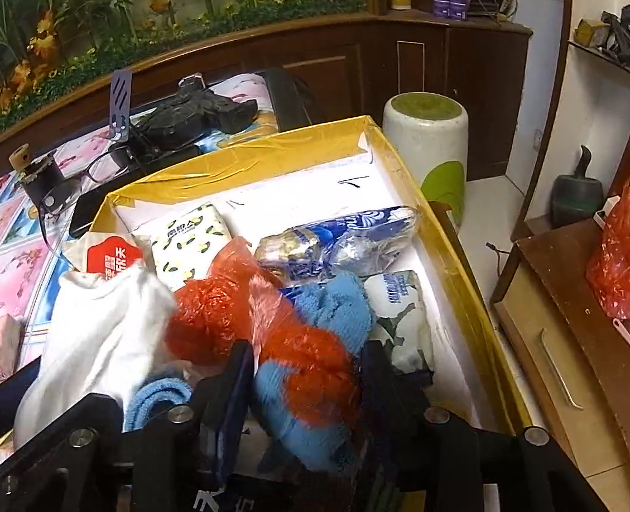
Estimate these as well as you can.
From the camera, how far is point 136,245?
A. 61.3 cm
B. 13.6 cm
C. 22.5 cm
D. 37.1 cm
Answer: C
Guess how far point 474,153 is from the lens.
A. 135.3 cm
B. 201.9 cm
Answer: A
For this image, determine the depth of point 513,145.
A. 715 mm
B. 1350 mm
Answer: B
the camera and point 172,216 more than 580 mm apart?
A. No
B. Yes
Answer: A
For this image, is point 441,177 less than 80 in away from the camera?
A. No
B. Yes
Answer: B
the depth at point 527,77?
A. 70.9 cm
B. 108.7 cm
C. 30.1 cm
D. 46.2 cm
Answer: B
